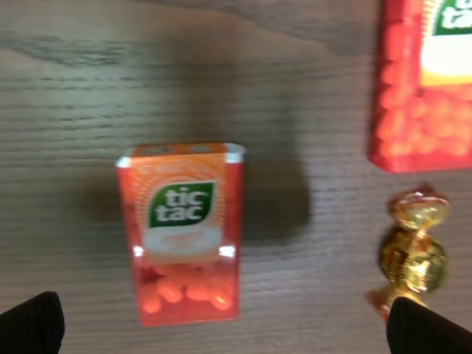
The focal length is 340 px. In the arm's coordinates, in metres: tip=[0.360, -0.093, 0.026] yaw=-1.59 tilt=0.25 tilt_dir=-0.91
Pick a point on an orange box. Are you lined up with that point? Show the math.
Orange box: pixel (179, 178)
Spot straight below the gripper: (209, 270)
Gap right in the picture: about -0.010 m
Gap up in the picture: about 0.035 m
Picture right, in the arm's axes = (cos(yaw), sin(yaw)) = (cos(-1.59), sin(-1.59)) = (-0.019, -1.000)
Picture up, in the arm's axes = (-sin(yaw), cos(yaw)) = (1.000, -0.019)
Move = gap right * picture right + gap up * picture up = -0.010 * (-0.019, -1.000) + 0.035 * (1.000, -0.019) = (0.035, 0.009) m
Goal = tip + move = (0.360, -0.093) + (0.035, 0.009) = (0.395, -0.084) m
Length of the move = sqrt(0.035^2 + 0.009^2) = 0.036 m
Lined up (within 0.02 m)? 0.036 >= 0.02, so no
